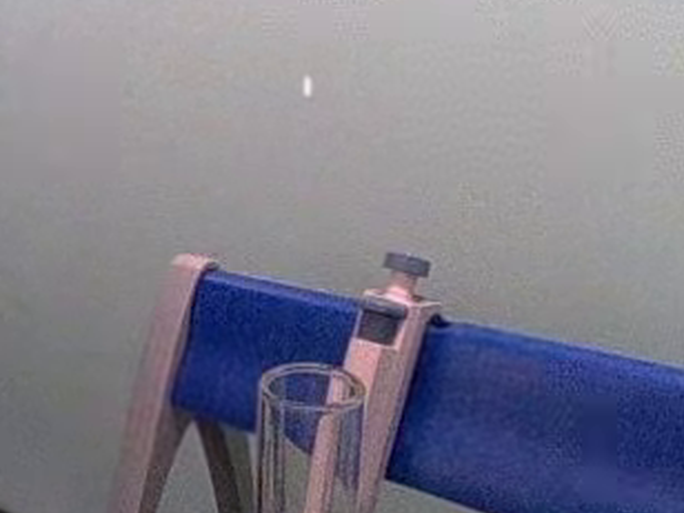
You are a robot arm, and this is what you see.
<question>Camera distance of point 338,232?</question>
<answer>about 20.1 inches</answer>
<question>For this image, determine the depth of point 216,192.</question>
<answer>about 21.9 inches</answer>
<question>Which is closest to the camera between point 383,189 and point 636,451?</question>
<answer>point 636,451</answer>
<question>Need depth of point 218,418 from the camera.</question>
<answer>about 16.0 inches</answer>
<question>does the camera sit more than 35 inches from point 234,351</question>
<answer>no</answer>
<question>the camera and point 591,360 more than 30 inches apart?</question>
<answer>no</answer>
